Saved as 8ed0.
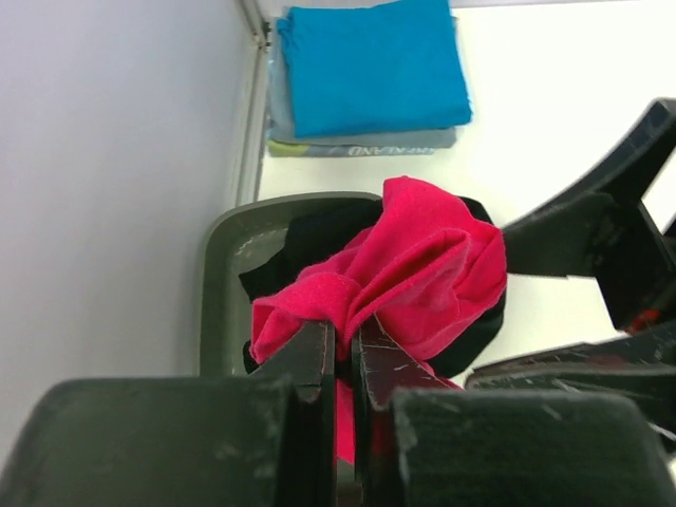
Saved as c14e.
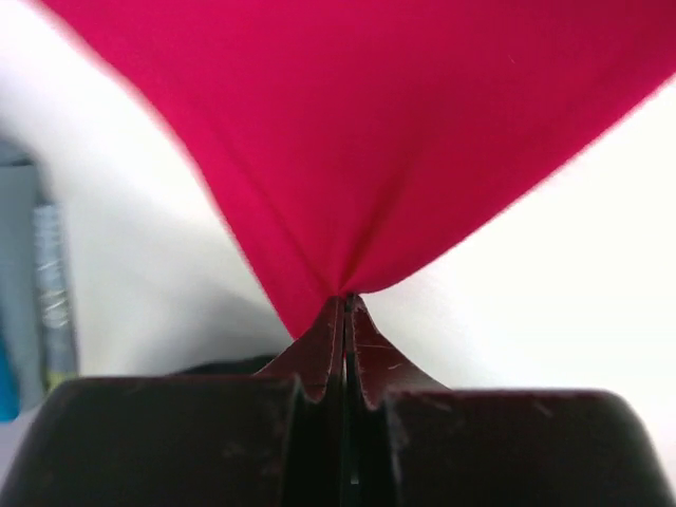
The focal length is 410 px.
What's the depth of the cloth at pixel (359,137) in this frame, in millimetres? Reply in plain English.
Depth: 161 millimeters.
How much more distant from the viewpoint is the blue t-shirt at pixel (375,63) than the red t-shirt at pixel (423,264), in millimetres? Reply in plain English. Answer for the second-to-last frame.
Something like 413 millimeters.
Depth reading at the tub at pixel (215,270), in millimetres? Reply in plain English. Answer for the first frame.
I'd estimate 521 millimeters.
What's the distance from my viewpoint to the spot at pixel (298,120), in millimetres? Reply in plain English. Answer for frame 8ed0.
Maybe 520 millimeters.
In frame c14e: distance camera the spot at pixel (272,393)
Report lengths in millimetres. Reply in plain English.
I'd say 34 millimeters.
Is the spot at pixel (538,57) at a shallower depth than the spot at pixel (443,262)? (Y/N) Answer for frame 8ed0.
N
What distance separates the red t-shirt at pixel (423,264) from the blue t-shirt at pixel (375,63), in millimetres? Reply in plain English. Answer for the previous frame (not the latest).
About 485 millimeters.
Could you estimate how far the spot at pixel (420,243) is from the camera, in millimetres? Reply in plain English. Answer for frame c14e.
It's 170 millimeters away.
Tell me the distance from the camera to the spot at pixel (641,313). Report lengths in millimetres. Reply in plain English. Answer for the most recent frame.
I'd say 164 millimeters.
